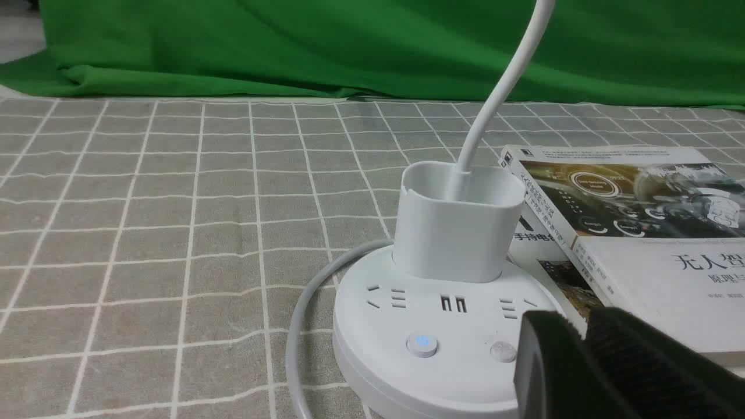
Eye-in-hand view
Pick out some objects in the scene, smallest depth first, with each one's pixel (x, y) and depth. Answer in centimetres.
1. white round power strip: [411, 347]; 26.5 cm
2. book: [657, 234]; 37.2 cm
3. book: [532, 248]; 39.3 cm
4. green cloth: [674, 52]; 67.4 cm

